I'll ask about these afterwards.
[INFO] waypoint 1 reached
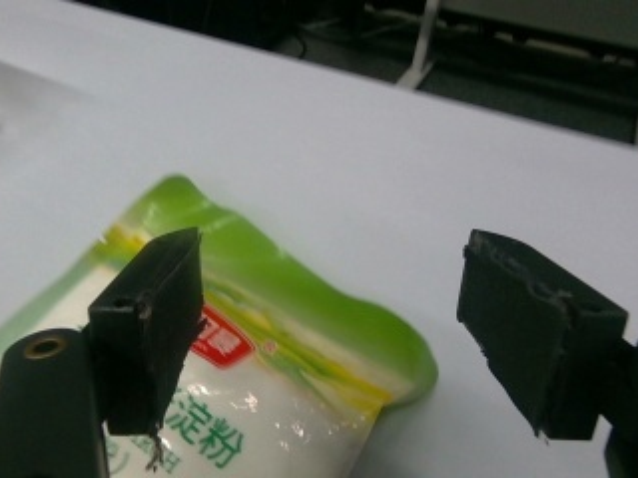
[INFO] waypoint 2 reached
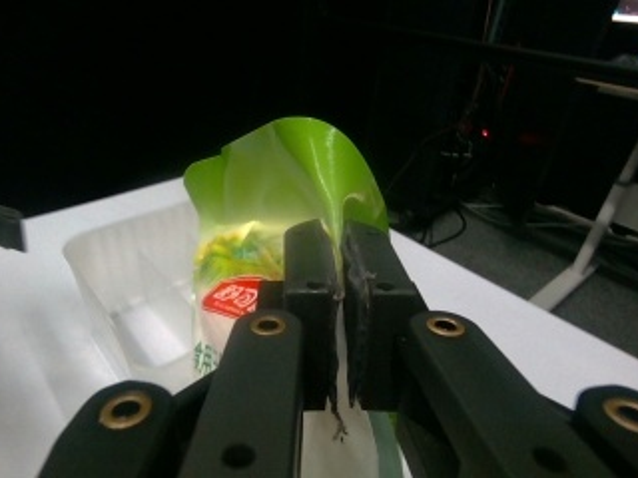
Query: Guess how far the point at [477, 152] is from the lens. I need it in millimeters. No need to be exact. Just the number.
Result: 2046
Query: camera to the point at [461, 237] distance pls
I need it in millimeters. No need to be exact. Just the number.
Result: 1918
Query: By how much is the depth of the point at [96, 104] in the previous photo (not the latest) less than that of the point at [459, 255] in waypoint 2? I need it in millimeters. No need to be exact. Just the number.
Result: 1498
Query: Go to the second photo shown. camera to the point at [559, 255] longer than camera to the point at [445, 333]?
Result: yep
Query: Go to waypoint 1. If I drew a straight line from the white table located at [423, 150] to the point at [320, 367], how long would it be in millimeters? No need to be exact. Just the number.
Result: 179
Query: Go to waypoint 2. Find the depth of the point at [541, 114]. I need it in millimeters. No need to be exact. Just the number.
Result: 1909
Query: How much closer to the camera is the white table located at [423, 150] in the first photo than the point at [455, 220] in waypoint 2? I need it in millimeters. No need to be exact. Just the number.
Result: 1767
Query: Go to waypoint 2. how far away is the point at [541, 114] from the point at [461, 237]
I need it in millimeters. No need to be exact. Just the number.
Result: 623
